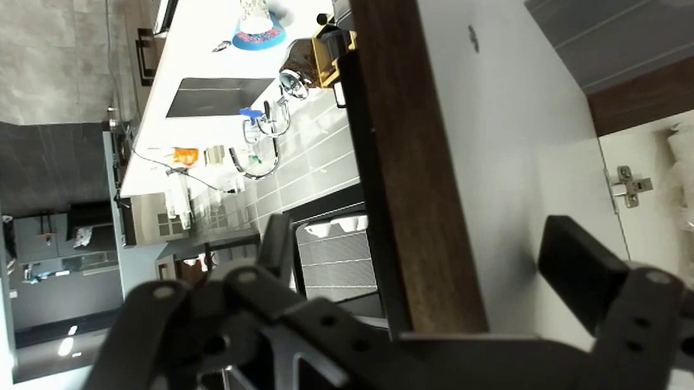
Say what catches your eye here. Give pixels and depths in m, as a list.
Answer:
- microwave (337,256): 1.930 m
- hinge (632,185): 0.614 m

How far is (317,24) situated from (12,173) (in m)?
5.350

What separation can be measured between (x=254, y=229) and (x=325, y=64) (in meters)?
1.508

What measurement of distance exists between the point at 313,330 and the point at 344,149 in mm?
1729

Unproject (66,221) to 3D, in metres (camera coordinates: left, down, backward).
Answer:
(4.192, 0.393, -6.767)

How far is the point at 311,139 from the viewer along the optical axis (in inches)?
79.63

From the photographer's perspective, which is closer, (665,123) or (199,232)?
(665,123)

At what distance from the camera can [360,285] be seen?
5.902 ft

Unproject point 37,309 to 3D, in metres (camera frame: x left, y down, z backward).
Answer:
(4.138, 1.530, -6.071)

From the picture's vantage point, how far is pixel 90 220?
22.246 feet

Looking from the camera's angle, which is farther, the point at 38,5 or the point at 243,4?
the point at 38,5

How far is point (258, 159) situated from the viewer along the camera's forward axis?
2315 mm

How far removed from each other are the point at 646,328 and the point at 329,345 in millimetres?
62

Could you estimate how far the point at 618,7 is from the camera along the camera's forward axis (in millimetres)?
884

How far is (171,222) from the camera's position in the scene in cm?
428.1

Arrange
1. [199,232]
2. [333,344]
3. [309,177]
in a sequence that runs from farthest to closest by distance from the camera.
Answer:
[199,232] > [309,177] > [333,344]

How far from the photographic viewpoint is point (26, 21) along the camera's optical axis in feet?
8.755

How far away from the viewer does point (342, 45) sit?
153.4 cm
